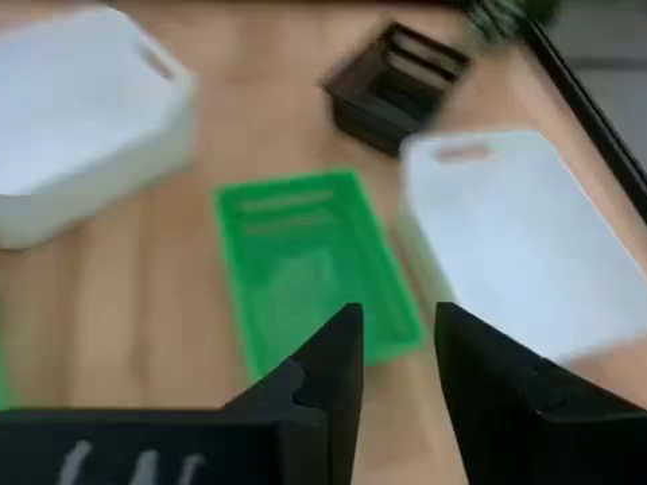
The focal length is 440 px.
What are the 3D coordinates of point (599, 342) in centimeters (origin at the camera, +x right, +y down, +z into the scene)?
(18.3, 6.7, 27.6)

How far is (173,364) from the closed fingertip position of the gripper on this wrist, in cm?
24.1

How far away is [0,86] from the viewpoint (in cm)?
37.2

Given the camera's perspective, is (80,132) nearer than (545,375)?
No

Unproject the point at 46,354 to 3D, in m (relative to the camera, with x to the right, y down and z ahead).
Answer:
(-0.184, 0.075, 0.305)

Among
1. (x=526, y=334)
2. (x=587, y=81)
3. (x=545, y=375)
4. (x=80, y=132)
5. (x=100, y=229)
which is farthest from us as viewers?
(x=587, y=81)

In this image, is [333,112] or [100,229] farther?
[333,112]

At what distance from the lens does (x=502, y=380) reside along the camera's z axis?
6.6cm

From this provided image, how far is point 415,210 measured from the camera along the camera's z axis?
0.328 metres

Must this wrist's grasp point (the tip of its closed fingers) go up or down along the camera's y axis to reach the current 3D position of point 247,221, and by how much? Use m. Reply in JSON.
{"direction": "up", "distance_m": 0.035}

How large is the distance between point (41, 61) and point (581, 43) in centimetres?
231.8

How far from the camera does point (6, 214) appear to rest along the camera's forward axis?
0.313 m

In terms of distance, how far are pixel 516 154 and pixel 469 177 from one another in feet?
0.147

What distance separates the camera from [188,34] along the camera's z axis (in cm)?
50.6

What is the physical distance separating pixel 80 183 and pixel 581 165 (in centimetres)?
46.9

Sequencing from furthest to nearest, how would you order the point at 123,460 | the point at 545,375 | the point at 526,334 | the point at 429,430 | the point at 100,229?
the point at 100,229 > the point at 526,334 > the point at 429,430 > the point at 545,375 > the point at 123,460

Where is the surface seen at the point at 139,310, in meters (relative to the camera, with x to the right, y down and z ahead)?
(-0.132, 0.049, 0.327)

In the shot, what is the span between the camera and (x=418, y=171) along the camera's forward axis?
1.181 ft

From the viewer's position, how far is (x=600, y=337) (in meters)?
0.283

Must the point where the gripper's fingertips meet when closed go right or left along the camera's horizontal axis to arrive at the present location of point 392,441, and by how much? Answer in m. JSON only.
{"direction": "right", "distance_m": 0.028}

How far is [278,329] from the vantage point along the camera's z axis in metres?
0.321

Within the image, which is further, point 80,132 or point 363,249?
point 80,132

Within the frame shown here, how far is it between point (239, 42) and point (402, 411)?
16.95 inches

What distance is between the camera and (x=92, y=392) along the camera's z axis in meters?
0.293

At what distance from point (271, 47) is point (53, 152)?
0.253m

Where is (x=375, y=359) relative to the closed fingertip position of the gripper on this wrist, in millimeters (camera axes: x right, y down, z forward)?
(13, 51, 153)

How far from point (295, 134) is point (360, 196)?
138 mm
